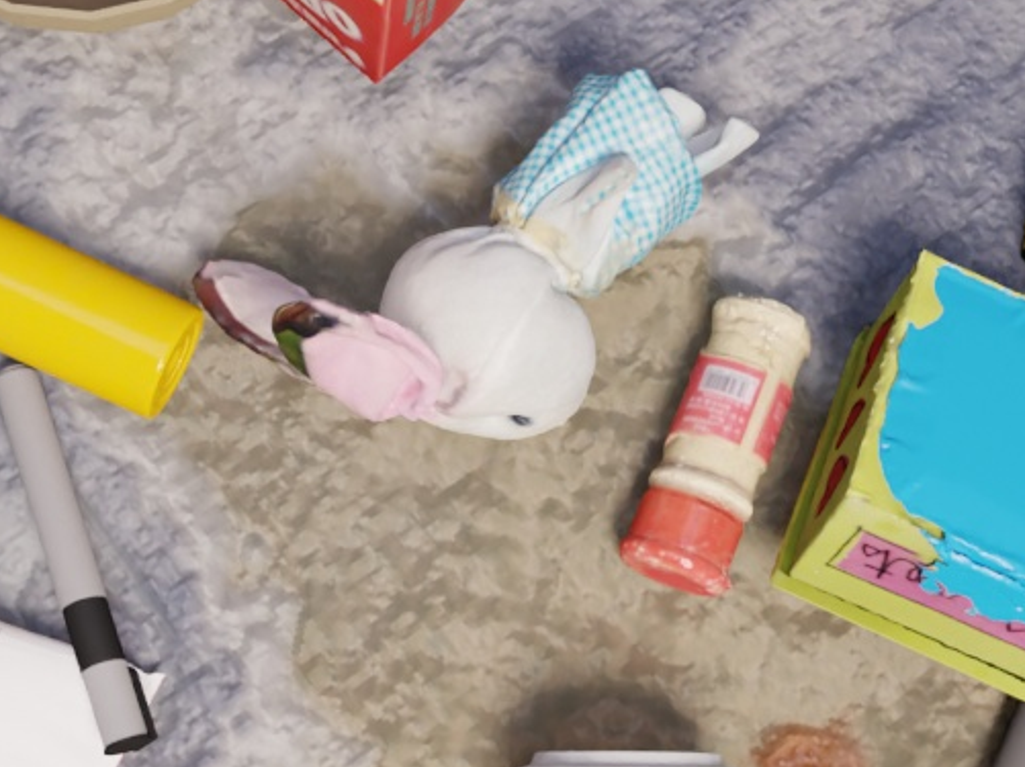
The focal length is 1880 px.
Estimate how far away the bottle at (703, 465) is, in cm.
68.5
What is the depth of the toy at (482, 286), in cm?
67.1
